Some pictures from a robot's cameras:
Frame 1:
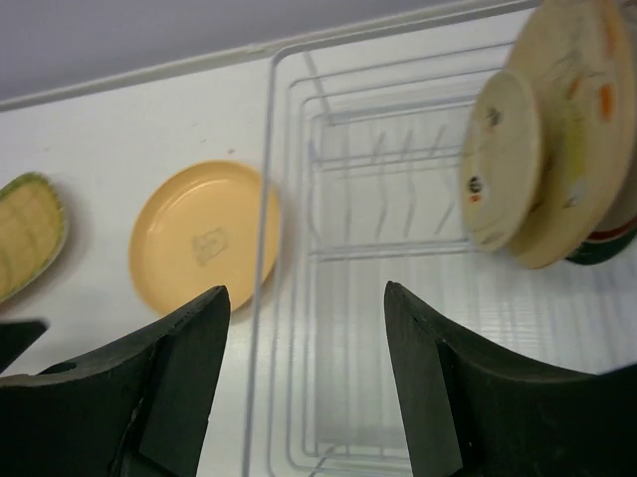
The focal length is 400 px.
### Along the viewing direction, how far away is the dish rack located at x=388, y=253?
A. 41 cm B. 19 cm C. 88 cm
A. 41 cm

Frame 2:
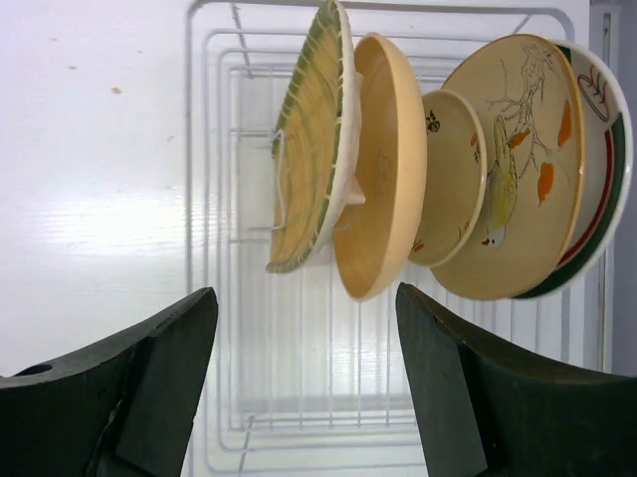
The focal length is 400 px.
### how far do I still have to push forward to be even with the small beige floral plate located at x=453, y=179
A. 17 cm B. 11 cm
A. 17 cm

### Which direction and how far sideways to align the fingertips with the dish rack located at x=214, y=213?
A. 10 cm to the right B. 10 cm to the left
B. 10 cm to the left

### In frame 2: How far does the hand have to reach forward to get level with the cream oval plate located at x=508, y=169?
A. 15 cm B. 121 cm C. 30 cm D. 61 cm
A. 15 cm

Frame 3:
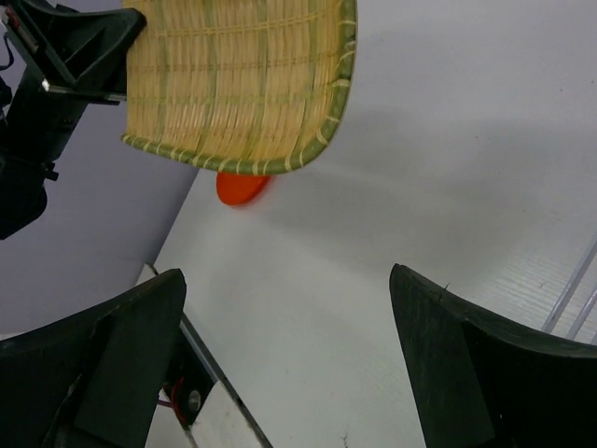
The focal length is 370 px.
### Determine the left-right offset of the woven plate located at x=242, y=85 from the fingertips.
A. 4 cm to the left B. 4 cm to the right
A. 4 cm to the left

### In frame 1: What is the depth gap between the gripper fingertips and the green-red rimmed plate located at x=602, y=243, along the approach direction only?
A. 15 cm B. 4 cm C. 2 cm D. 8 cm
D. 8 cm

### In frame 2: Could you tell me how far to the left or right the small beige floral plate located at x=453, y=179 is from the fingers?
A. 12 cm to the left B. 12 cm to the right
B. 12 cm to the right

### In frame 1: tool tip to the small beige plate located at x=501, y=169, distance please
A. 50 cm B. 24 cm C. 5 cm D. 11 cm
B. 24 cm

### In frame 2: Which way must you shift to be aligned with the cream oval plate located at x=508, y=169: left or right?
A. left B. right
B. right

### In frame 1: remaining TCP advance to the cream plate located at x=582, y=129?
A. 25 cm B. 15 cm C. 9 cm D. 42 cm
B. 15 cm

